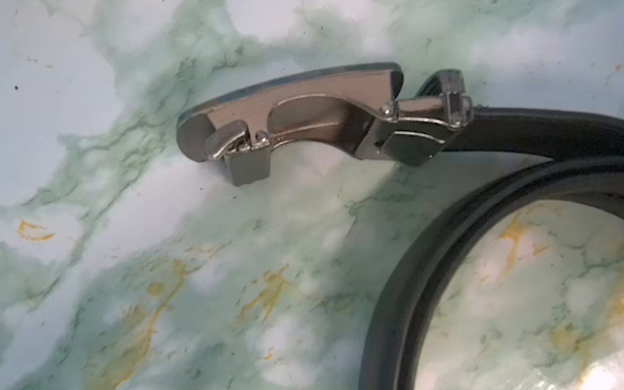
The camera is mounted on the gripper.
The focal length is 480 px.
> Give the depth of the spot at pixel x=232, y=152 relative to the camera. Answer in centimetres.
14.9
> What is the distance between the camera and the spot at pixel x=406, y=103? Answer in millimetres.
151
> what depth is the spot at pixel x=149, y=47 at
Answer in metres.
0.171
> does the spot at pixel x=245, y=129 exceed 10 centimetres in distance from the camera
Yes.
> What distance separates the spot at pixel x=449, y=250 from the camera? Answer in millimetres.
149
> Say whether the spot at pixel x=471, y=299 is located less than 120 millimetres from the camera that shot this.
No.
